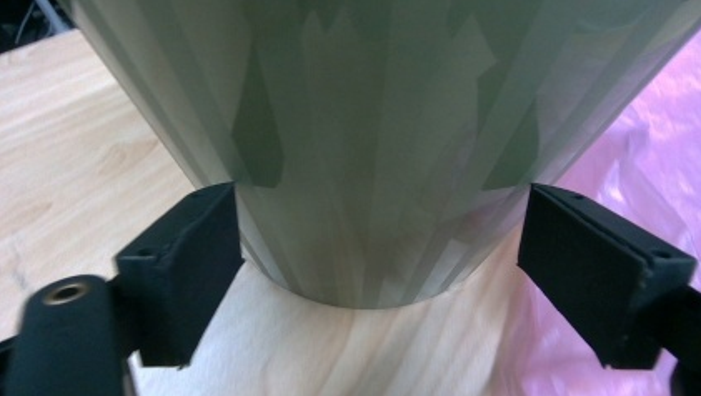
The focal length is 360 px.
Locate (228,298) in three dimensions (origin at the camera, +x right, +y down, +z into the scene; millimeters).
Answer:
(-57, 47, 170)

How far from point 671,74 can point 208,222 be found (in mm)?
355

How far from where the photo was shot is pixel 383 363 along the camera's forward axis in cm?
15.3

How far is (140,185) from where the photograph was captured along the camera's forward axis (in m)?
0.21

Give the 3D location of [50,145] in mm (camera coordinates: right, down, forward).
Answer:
(-193, -34, 231)

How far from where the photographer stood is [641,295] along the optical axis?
62 millimetres

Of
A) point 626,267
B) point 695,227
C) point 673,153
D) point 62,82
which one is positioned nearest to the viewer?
point 626,267

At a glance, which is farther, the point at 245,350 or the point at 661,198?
the point at 661,198

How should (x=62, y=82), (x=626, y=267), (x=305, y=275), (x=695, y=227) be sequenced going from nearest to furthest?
1. (x=626, y=267)
2. (x=305, y=275)
3. (x=695, y=227)
4. (x=62, y=82)

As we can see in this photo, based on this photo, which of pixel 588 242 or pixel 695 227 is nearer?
pixel 588 242

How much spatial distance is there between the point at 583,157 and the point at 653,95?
97 millimetres

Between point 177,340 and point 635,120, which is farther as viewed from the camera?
point 635,120

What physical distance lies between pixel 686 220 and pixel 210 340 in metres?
0.25

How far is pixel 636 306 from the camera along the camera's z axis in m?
0.06

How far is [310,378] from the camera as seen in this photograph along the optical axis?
0.490 feet

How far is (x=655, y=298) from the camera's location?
2.47 inches

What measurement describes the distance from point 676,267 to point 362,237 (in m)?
0.07

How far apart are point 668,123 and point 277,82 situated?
0.29 meters

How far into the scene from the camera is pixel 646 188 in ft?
0.68

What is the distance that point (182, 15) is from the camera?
0.182 feet

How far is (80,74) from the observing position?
278mm

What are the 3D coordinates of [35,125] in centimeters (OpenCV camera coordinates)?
(-21.2, -4.9, 24.2)

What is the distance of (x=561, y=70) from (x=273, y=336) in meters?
0.15
